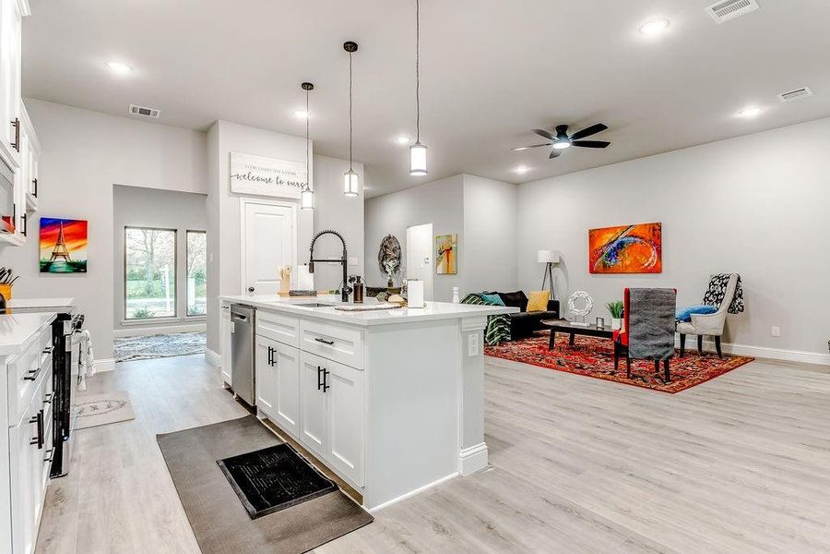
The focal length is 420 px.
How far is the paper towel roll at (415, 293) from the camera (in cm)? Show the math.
Opposite edges: (414, 279), (416, 308)
Actual size: about 16.7 cm
Apparent size = sqrt((416 - 414)^2 + (308 - 279)^2) = 29 px
Distance = focal length * actual size / apparent size = 420 * 16.7 / 29 = 241.9 cm
